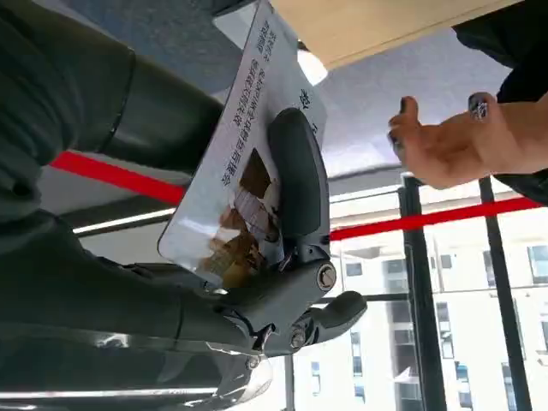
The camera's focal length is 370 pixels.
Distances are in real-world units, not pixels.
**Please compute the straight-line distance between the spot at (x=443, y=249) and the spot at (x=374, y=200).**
My estimate is 0.80 m.

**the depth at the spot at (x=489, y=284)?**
Estimated at 2.82 m.

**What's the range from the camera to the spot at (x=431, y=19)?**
About 0.49 m.

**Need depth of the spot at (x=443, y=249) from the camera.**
That's 3.07 m.

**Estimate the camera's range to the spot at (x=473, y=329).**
About 2.81 m.

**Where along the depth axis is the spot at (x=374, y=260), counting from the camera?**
It's about 3.39 m away.

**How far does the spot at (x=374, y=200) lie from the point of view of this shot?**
The spot at (x=374, y=200) sits about 3.55 m away.

